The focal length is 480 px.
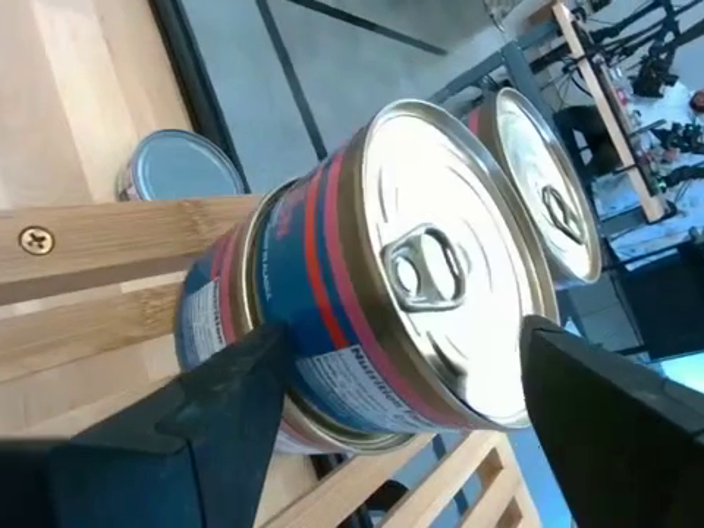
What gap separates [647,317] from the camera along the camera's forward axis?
2749 millimetres

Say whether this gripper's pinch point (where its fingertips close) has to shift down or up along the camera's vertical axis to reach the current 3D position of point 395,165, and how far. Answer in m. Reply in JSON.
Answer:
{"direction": "up", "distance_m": 0.041}

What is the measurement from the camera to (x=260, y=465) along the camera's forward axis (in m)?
0.09

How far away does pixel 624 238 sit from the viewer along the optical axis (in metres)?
2.81

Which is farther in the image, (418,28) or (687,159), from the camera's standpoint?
(418,28)

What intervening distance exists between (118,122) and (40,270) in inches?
10.63

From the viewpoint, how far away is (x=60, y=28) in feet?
1.14

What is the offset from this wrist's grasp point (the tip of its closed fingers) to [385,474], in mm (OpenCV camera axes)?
(3, 65, 79)

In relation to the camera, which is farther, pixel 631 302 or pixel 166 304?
pixel 631 302

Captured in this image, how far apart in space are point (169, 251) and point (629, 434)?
0.14 metres

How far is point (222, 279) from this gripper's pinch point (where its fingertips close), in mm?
47

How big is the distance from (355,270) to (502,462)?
0.21 meters

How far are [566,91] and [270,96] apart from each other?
1941 mm

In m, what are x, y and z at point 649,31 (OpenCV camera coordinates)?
(1.725, -1.350, 2.751)

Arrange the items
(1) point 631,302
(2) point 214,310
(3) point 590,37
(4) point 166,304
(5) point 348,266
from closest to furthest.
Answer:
(5) point 348,266
(2) point 214,310
(4) point 166,304
(3) point 590,37
(1) point 631,302

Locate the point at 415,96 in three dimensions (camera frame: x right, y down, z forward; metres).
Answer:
(0.371, -0.978, 2.773)

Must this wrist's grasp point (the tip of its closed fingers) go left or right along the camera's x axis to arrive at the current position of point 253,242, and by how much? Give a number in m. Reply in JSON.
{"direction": "left", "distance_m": 0.034}

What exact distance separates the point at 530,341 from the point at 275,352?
51 mm

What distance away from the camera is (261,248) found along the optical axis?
4.59 inches

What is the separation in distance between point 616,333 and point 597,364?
3261mm

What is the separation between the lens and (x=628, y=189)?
2683 mm

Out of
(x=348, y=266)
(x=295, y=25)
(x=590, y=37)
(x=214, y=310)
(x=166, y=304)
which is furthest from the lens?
(x=590, y=37)

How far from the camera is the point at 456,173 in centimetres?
13.2

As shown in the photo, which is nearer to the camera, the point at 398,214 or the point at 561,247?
the point at 398,214

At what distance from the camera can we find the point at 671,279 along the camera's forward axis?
2637 millimetres

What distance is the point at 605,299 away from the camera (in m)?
2.92

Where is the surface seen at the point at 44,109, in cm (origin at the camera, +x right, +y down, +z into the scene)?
(-20.8, -10.5, 31.8)
